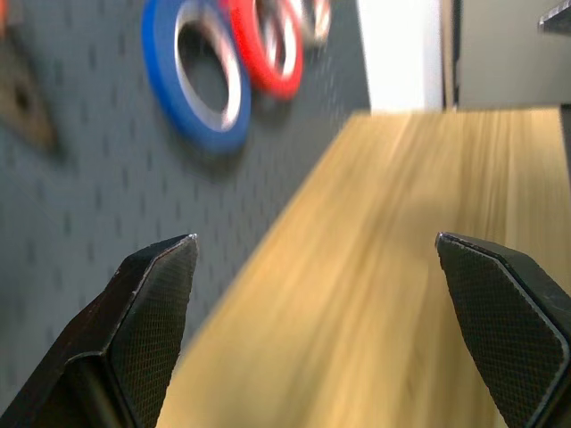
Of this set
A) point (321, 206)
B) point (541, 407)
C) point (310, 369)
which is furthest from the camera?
point (321, 206)

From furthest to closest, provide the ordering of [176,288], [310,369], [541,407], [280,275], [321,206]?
1. [321,206]
2. [280,275]
3. [310,369]
4. [176,288]
5. [541,407]

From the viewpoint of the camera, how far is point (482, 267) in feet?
0.269

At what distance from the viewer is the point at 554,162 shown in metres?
0.377

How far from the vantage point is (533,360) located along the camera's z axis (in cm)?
6.4

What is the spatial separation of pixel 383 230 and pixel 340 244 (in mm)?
47

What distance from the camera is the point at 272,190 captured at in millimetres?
413

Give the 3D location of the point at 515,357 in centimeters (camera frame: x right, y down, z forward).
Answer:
(4.6, 2.9, 6.9)

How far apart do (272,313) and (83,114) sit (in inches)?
8.25

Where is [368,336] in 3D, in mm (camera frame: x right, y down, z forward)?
(66, 95, 272)

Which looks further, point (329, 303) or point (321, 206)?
point (321, 206)

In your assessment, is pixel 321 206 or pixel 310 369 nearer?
pixel 310 369

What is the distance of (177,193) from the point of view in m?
0.282

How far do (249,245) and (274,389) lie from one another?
15.7 centimetres

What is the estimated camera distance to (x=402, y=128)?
0.505 m

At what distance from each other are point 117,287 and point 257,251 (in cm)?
29.4

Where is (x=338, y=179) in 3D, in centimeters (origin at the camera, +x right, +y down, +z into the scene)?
(6.7, -4.4, 43.5)

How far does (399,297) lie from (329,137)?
0.294m

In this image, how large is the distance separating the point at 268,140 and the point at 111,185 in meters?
0.204

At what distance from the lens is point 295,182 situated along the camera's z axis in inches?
17.81

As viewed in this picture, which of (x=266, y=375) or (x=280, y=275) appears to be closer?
(x=266, y=375)

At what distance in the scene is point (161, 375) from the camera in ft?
0.243

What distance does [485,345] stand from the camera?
0.081 metres
